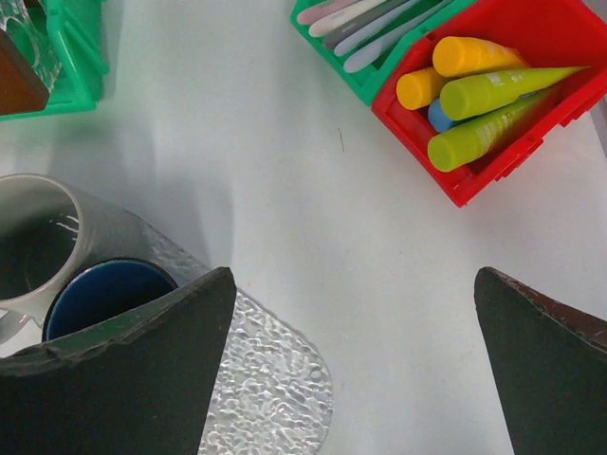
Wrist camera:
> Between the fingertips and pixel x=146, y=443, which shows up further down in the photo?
Pixel x=146, y=443
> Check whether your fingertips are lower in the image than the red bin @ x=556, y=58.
Yes
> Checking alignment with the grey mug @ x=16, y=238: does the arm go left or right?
Left
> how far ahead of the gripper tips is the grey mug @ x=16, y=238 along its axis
0.114 meters
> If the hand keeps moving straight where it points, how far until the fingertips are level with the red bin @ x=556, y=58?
0.262 meters
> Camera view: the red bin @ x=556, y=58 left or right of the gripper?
Right
